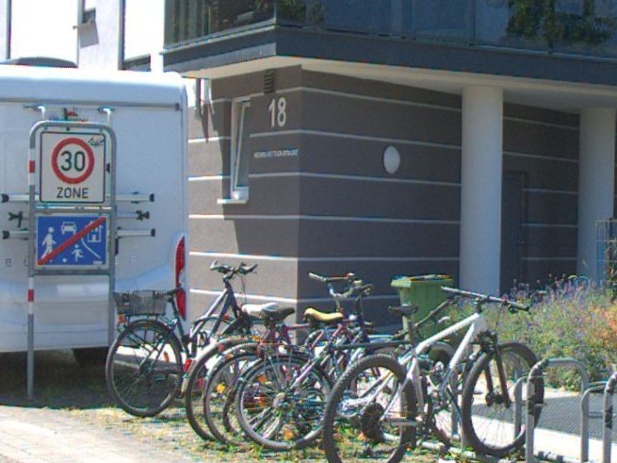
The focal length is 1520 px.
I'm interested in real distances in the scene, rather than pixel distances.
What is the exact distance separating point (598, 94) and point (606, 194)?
1.68m

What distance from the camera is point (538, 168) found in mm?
23705

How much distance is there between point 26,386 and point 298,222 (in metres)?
6.14

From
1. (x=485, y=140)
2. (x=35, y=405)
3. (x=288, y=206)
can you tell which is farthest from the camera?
(x=485, y=140)

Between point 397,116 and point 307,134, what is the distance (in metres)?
2.00

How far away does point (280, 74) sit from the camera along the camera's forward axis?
19.6m

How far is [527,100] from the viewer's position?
23.5 m

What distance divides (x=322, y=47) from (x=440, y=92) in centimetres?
355

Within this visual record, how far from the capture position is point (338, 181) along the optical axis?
19.6m

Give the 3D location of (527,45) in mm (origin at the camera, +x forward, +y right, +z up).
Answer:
(20921, 3047, 2452)

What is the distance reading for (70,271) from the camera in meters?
13.6

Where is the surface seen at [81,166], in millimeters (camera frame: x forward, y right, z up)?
(13327, -1946, 535)

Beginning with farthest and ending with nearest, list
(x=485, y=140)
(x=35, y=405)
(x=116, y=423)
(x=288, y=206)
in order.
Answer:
(x=485, y=140)
(x=288, y=206)
(x=35, y=405)
(x=116, y=423)

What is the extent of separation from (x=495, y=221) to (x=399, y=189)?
55.2 inches

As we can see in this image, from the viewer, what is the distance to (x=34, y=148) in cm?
1281

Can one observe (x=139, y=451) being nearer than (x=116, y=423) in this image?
Yes

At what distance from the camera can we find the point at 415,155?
21000 millimetres

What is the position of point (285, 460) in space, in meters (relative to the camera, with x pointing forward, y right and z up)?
(9.34, -0.13, -1.33)

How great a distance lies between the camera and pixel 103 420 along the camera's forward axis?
11466 mm

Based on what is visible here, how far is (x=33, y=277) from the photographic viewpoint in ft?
42.1

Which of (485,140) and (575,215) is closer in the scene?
(485,140)

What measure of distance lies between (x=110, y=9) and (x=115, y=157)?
467 inches

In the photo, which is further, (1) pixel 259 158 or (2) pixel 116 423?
(1) pixel 259 158
